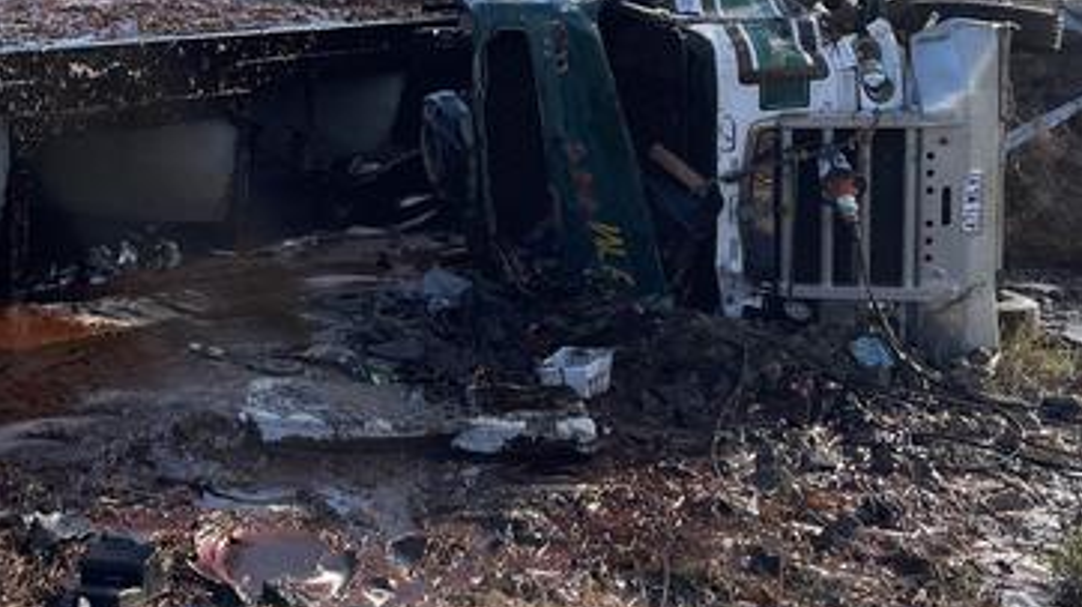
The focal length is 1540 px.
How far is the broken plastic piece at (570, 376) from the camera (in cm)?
571.5
